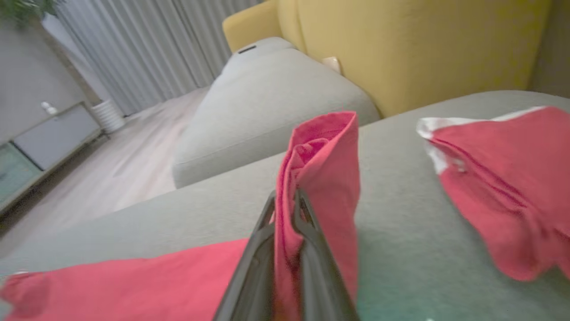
Which of the spot at (429, 294) and the spot at (311, 84) is at the greater distance from the camera?
[A] the spot at (429, 294)
[B] the spot at (311, 84)
[B]
Which of the spot at (160, 263) and the spot at (468, 275) is at the greater distance from the camera?
[A] the spot at (160, 263)
[B] the spot at (468, 275)
[A]
Which of the spot at (50, 59) and the spot at (185, 291) is at the greater distance from the camera?
[A] the spot at (50, 59)
[B] the spot at (185, 291)
[A]
